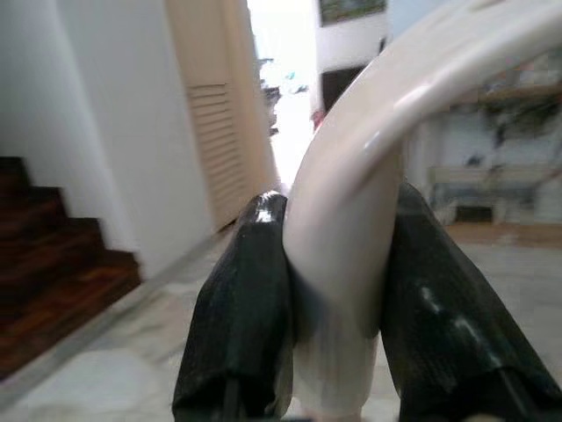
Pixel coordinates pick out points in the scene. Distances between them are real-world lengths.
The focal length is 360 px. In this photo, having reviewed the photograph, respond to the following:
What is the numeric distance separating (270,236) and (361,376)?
46mm

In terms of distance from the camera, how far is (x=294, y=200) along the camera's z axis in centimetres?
6.2

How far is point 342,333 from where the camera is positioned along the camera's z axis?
2.83 inches

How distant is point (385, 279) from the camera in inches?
2.64

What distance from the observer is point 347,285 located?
0.064 meters

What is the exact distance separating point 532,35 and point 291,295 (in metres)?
0.062

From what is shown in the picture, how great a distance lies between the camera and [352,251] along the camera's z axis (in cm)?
6.0

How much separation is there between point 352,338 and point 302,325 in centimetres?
1.1

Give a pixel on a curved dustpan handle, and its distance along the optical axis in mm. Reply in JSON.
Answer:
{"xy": [370, 175], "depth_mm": 55}

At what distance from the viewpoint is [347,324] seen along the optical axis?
0.231ft

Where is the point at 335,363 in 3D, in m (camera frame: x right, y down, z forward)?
(0.012, 0.036, 0.078)

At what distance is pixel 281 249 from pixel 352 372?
3.9 cm

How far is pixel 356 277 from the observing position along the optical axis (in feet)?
0.208

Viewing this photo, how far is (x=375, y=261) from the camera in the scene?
0.063 m

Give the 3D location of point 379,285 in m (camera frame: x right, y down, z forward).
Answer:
(0.019, 0.016, 0.067)
